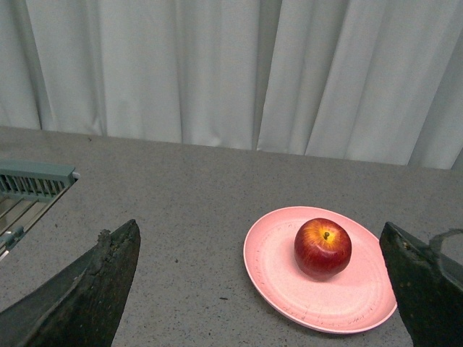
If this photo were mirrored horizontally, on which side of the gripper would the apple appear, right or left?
left
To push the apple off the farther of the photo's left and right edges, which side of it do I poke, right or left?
right
